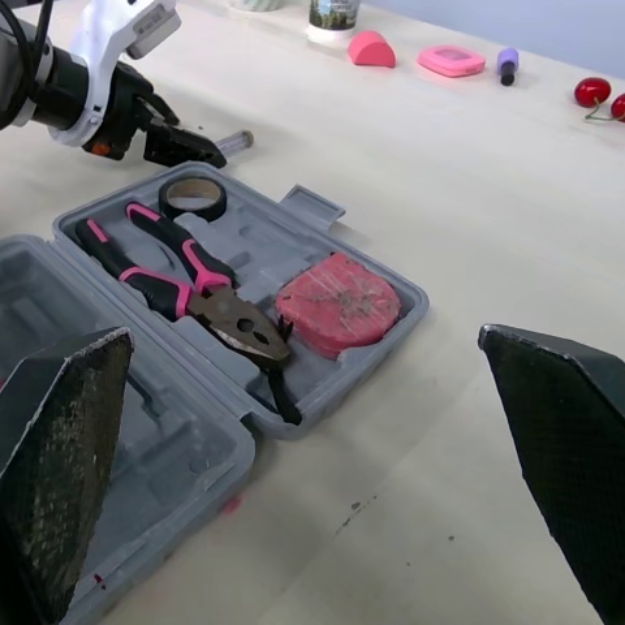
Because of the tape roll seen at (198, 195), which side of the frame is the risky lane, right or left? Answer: left
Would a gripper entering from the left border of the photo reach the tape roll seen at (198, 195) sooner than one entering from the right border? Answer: yes
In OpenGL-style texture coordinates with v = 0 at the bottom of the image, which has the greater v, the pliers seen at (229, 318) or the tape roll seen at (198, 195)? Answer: the tape roll
